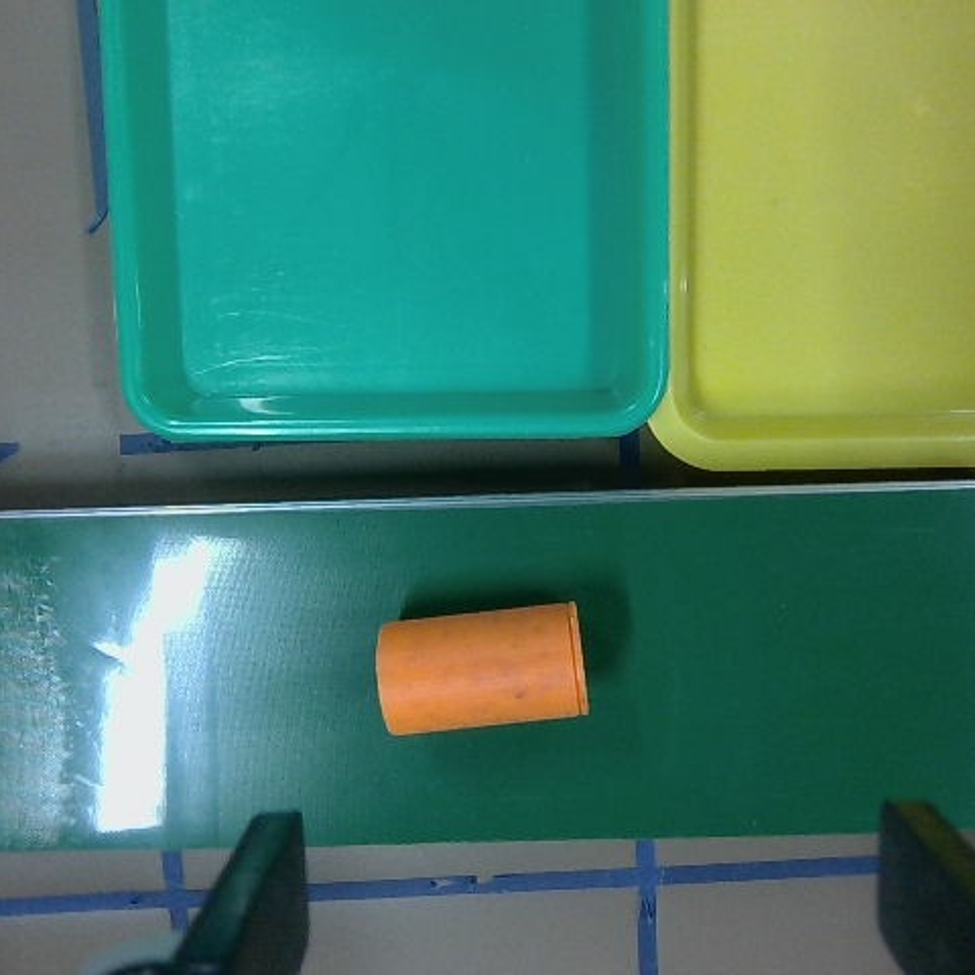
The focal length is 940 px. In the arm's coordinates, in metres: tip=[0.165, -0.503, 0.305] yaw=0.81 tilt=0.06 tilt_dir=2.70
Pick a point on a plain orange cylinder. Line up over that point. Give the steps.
Plain orange cylinder: at (504, 665)
Going straight down, the gripper lands at: (557, 593)
Error right in the picture ≈ -0.022 m
Error up in the picture ≈ -0.024 m
Picture right, in the arm's axes = (cos(yaw), sin(yaw)) = (cos(0.81), sin(0.81)) = (0.689, 0.724)
Picture up, in the arm's axes = (-sin(yaw), cos(yaw)) = (-0.724, 0.689)
Move = error right × picture right + error up × picture up = -0.022 × (0.689, 0.724) + (-0.024) × (-0.724, 0.689) = (0.002, -0.032) m
Target = tip + move = (0.165, -0.503) + (0.002, -0.032) = (0.167, -0.535) m
Length of the move = √(0.002² + (-0.032)²) = 0.032 m
Lined up before moving (within 0.02 m)? 0.032 ≥ 0.02, so no
